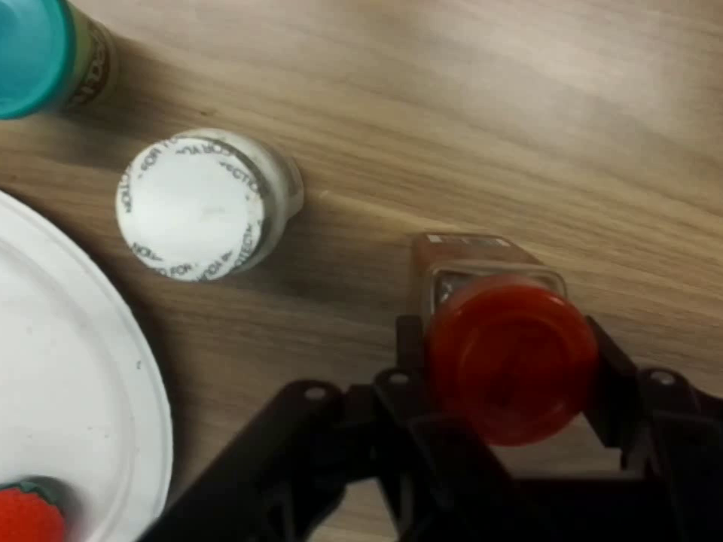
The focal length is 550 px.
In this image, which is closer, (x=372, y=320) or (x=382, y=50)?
(x=382, y=50)

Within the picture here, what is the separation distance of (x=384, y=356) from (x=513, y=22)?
15.1 centimetres

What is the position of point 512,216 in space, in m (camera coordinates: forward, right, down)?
(0.236, 0.066, -0.024)

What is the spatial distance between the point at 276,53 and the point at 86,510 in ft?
0.719

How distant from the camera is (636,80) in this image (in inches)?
8.82

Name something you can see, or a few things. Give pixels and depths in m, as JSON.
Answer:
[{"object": "red lid", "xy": [514, 361], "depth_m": 0.137}]

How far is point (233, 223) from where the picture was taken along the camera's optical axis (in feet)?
0.504

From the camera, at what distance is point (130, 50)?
0.732ft

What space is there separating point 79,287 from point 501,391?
169mm

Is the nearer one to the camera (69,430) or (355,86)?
(355,86)

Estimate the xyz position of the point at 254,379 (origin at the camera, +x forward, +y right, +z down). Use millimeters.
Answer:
(252, -48, 49)

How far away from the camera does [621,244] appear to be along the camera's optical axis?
0.238 m

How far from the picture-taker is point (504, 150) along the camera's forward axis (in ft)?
0.755

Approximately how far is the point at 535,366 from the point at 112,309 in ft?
0.542

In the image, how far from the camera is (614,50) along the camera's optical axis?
222 millimetres

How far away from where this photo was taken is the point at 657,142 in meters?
0.229

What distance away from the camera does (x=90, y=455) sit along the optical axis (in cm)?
25.7
